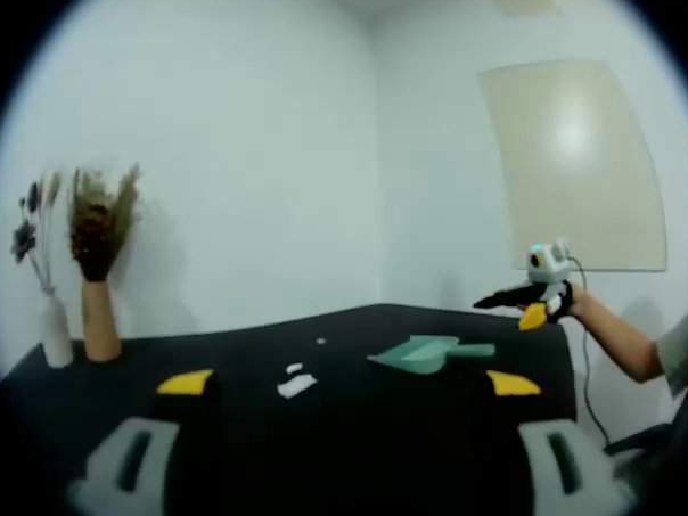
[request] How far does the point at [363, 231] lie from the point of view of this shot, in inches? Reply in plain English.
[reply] Close to 35.5 inches.
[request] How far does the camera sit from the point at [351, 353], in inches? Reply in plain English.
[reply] Approximately 16.7 inches.
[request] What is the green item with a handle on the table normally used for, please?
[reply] Collecting swept-up debris
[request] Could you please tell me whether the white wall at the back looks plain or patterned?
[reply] Plain
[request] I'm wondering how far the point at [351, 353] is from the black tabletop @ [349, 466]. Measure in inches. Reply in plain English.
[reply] roughly 10.9 inches
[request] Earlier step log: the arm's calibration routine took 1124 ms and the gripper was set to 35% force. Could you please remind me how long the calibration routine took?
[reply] The calibration routine took 1124 ms.
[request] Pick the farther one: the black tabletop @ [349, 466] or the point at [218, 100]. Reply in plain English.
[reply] The point at [218, 100], it's more distant.
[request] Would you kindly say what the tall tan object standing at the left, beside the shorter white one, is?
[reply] A vase with dried flowers
